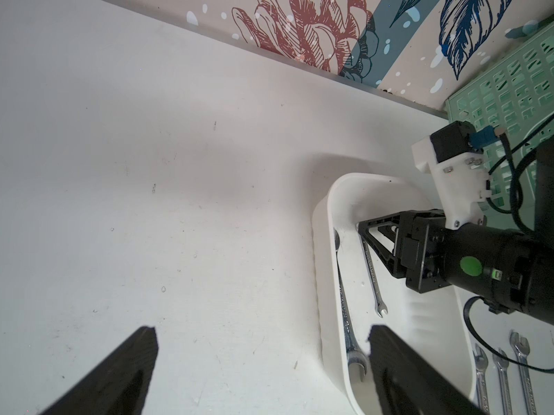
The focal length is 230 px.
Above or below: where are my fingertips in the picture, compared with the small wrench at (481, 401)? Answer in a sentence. In the picture, the fingertips are above the small wrench at (481, 401).
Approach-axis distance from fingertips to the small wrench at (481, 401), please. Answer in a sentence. Looking down the gripper's axis, the fingertips are behind the small wrench at (481, 401) by 106 millimeters.
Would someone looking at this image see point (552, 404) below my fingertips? Yes.
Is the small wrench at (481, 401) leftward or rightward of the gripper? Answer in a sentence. Relative to my fingers, the small wrench at (481, 401) is on my right.
